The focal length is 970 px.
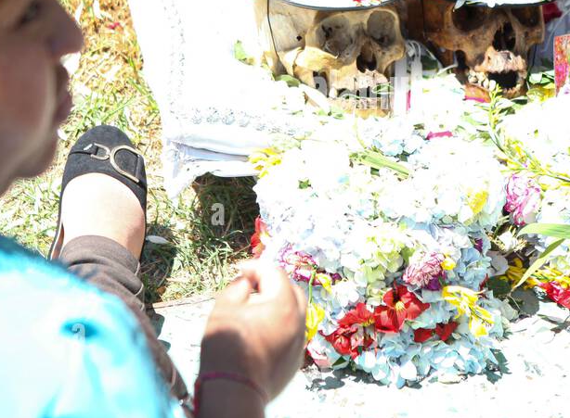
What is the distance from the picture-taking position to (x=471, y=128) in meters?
2.34

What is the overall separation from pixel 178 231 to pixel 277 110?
1.45 ft

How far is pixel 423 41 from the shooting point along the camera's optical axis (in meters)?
2.65

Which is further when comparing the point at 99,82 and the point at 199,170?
the point at 99,82

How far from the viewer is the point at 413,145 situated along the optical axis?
2.19m

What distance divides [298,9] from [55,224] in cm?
84

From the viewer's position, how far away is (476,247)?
7.08ft

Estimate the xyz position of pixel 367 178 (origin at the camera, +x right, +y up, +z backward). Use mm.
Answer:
(179, 66, -2093)

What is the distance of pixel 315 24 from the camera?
2.46 metres

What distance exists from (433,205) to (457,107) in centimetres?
44

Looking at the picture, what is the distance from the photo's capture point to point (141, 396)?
0.96 metres

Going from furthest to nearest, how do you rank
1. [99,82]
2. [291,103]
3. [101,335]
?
1. [99,82]
2. [291,103]
3. [101,335]

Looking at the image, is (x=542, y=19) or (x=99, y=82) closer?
(x=542, y=19)

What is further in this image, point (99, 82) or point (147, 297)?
point (99, 82)

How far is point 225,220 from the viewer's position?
102 inches

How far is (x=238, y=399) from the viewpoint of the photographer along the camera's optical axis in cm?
116

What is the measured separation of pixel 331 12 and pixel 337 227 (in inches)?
26.1

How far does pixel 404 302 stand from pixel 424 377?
0.63 ft

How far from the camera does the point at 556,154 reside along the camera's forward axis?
7.42 ft

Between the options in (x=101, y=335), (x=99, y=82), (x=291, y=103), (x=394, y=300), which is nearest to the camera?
(x=101, y=335)

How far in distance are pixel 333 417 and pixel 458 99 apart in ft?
2.89

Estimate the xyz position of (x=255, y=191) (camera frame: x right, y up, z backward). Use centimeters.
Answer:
(-7, 4, -238)

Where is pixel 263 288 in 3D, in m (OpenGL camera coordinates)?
(-0.03, -0.10, -1.29)
